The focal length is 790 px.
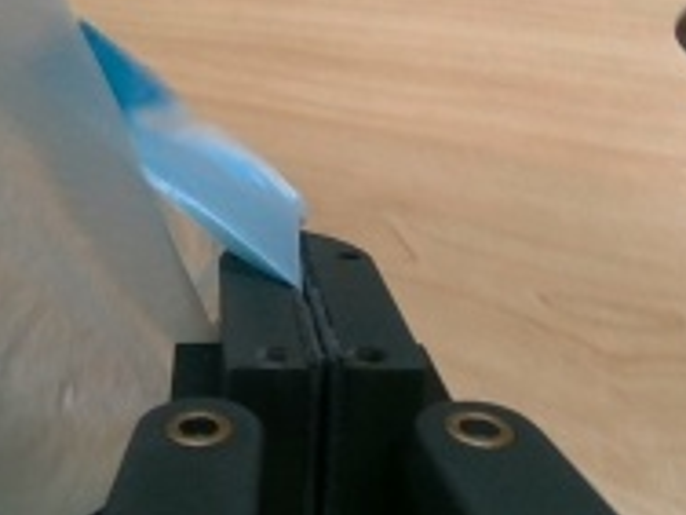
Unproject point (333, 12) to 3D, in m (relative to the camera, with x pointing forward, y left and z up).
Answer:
(0.340, 0.005, 0.104)

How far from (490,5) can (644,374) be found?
17.2cm

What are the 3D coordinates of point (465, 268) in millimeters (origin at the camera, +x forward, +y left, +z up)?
(245, -35, -3)

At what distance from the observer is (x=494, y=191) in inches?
10.37

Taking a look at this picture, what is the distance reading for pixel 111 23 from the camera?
363 millimetres

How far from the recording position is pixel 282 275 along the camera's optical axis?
119mm

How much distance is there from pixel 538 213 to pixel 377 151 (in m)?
0.059

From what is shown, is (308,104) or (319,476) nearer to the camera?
(319,476)

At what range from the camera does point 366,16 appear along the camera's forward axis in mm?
335

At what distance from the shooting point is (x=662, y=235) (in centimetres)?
24.4

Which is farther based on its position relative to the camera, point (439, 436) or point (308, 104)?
point (308, 104)

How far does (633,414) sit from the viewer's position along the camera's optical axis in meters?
0.210

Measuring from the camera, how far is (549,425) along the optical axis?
0.690 feet

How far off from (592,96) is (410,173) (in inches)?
2.70

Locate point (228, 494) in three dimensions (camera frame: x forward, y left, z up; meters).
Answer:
(0.065, 0.010, -0.020)

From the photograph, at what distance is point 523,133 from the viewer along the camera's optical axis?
279 millimetres

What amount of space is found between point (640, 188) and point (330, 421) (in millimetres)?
196

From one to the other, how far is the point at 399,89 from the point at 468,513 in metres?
0.252

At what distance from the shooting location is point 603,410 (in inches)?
8.32

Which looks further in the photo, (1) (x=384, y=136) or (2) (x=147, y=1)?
(2) (x=147, y=1)

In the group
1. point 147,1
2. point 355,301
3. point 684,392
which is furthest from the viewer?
point 147,1

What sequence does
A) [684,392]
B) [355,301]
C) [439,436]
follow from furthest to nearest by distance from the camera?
[684,392], [355,301], [439,436]

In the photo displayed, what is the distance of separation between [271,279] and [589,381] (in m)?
0.126
